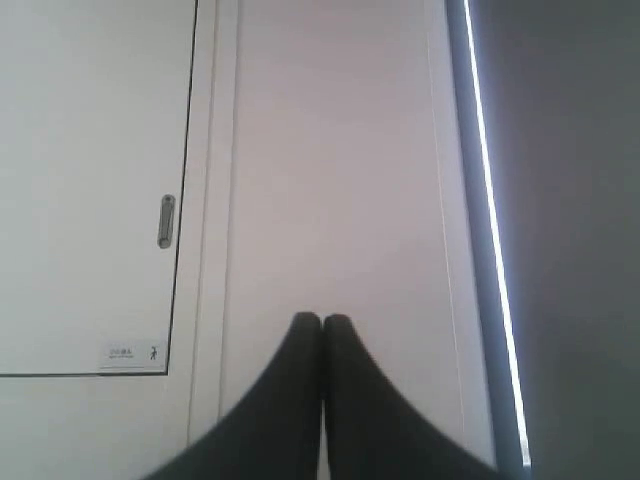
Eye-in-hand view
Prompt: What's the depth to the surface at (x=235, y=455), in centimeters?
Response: 6.4 centimeters

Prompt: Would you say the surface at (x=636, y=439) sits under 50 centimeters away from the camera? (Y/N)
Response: Y

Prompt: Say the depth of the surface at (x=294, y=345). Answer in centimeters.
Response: 9.7 centimeters

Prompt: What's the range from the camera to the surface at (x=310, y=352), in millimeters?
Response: 95 millimeters

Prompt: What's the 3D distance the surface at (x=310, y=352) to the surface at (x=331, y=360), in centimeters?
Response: 0.4 centimeters

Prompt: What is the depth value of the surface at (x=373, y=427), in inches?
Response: 2.8 inches

